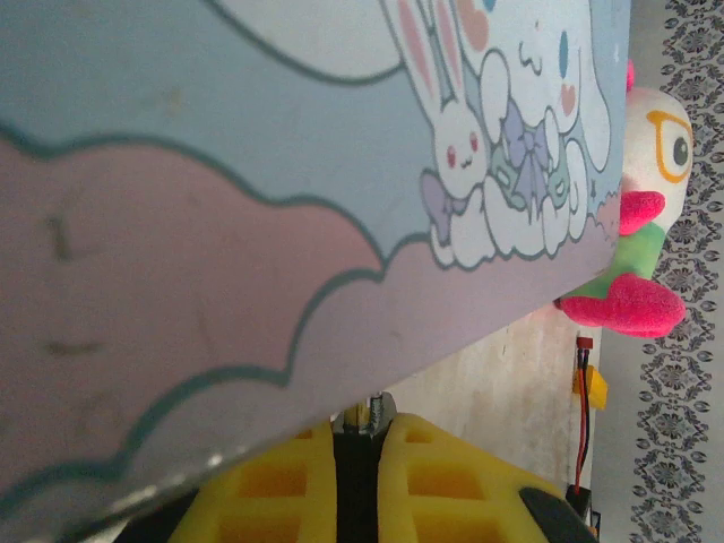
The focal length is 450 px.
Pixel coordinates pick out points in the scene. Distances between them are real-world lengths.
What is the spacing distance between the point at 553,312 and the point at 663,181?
0.12 metres

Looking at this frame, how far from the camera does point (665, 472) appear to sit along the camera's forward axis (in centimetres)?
53.6

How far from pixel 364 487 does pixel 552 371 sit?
34.0cm

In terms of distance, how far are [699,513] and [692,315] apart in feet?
0.76

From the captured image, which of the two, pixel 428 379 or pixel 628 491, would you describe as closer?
pixel 428 379

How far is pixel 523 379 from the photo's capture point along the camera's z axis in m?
0.30

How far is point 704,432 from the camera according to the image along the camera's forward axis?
0.52 meters

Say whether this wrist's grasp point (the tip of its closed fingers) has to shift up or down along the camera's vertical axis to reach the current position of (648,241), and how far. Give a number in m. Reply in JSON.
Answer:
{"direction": "up", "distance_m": 0.059}

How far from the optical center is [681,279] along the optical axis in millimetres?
541

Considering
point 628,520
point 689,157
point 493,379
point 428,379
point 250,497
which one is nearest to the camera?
point 250,497

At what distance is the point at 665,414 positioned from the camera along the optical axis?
1.772 ft

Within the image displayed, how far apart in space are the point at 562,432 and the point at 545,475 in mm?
54

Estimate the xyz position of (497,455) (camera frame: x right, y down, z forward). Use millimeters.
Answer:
(88, 111, 274)

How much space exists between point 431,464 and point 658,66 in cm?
69.8

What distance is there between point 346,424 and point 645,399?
0.61 m

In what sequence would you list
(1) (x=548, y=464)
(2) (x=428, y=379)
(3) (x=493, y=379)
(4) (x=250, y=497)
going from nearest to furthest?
(4) (x=250, y=497), (2) (x=428, y=379), (3) (x=493, y=379), (1) (x=548, y=464)

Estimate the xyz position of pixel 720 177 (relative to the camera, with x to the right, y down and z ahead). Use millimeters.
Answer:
(437, -117, 525)

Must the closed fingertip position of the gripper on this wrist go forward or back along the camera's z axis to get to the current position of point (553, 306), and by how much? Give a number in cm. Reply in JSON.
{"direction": "forward", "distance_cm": 26.1}

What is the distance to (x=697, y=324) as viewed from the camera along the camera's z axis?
52.8 centimetres

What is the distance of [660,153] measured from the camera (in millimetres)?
305

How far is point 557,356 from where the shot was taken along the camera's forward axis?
37.1cm

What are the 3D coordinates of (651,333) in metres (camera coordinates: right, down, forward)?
(0.205, 0.040, 0.305)

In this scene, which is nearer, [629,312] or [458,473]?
[458,473]

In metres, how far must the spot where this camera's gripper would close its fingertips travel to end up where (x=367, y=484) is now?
0.03

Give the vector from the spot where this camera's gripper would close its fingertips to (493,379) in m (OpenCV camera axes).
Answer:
(0.081, 0.027, 0.169)

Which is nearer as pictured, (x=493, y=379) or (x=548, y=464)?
(x=493, y=379)

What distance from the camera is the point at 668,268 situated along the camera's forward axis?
55.0cm
